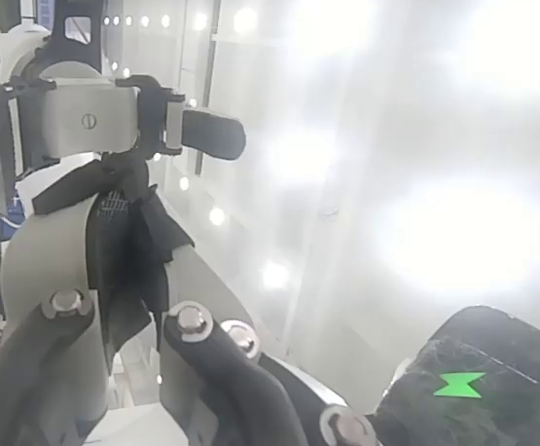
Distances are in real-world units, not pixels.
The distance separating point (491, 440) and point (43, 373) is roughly 62 cm.
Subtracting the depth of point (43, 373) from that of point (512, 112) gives 408 cm.
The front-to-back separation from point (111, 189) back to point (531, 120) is 396 cm.
